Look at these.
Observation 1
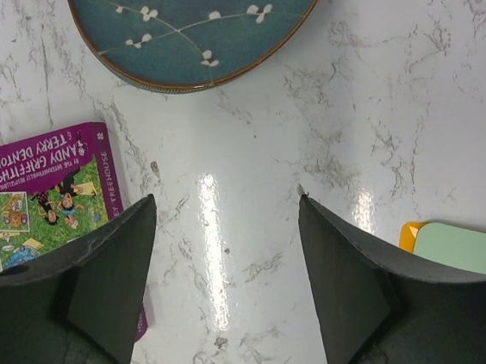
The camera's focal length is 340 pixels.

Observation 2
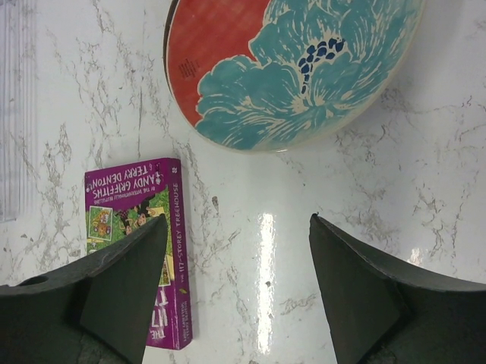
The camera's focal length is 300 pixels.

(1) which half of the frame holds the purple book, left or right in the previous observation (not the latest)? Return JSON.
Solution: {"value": "left"}
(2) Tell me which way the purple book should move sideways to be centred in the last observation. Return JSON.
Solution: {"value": "right"}
